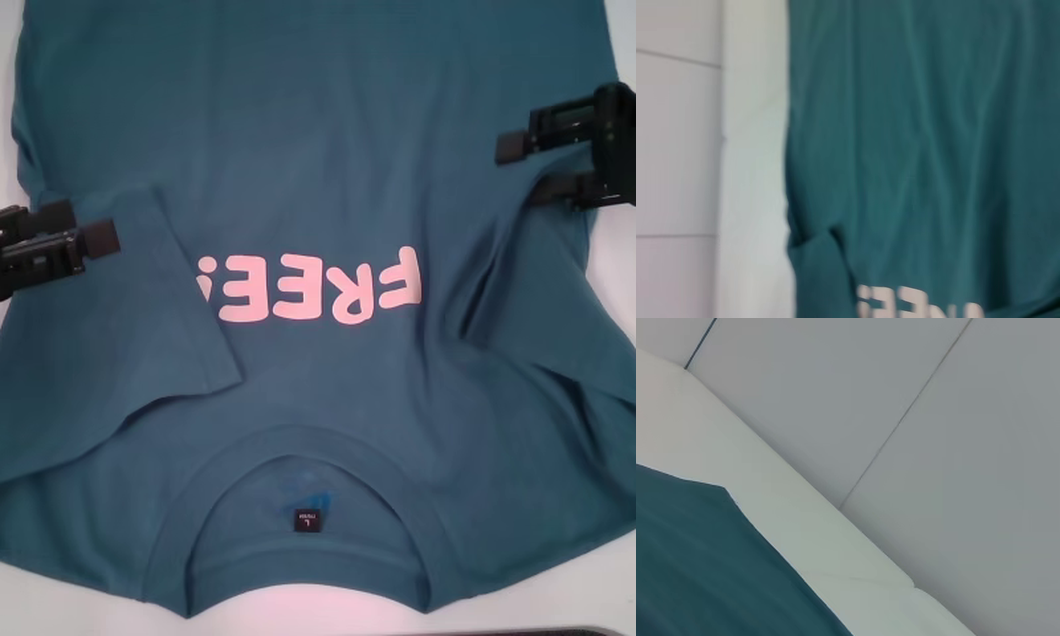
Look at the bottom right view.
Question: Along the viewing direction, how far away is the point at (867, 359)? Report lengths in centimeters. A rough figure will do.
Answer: 109 cm

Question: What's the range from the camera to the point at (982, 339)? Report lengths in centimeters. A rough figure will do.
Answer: 101 cm

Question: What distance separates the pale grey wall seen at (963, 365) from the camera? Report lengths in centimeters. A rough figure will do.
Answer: 102 cm

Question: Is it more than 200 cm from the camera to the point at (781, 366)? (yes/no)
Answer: no

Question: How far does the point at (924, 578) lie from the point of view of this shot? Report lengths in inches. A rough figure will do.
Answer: 39 in

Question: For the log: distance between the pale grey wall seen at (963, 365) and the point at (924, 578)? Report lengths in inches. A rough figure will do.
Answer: 12 in

